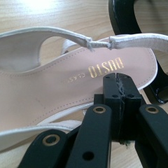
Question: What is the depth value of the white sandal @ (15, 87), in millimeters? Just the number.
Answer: 141

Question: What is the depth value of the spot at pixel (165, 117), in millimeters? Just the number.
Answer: 66

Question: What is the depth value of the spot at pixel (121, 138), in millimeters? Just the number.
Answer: 86

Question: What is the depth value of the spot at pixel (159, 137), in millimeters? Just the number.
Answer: 54

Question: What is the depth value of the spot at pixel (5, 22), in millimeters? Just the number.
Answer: 171

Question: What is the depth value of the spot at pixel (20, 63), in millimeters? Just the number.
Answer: 144

